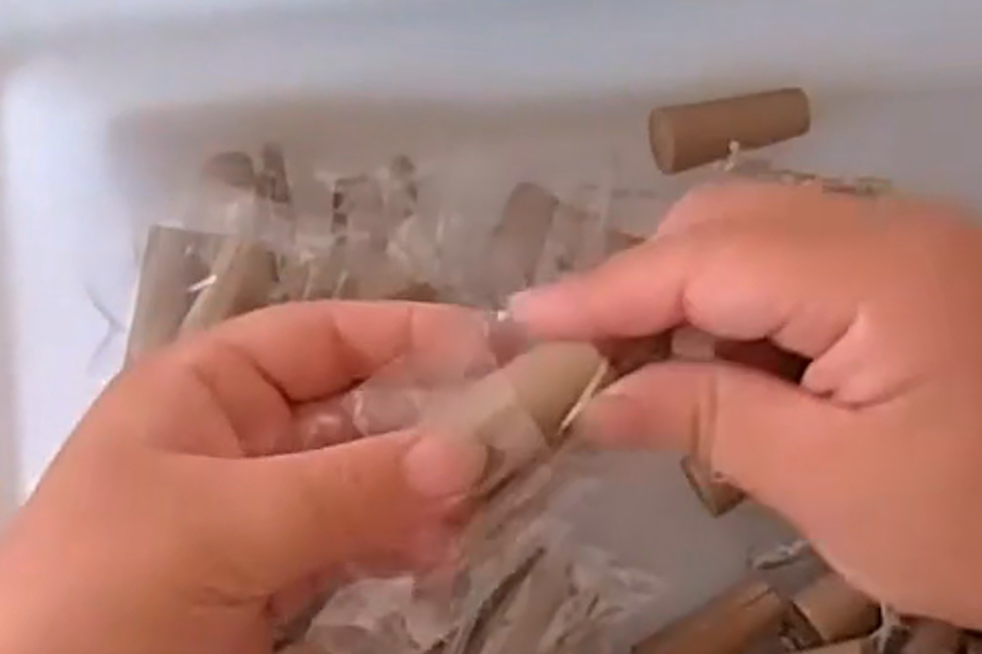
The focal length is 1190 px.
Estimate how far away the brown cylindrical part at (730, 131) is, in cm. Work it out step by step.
Opposite edges: (649, 143), (811, 118)
Real span ≈ 5.4 cm
Apparent span = √((811 − 649)² + (143 − 118)²) = 164 px
Depth = focal length × real span ÷ apparent span = 1190 × 5.4 ÷ 164 = 39.2 cm
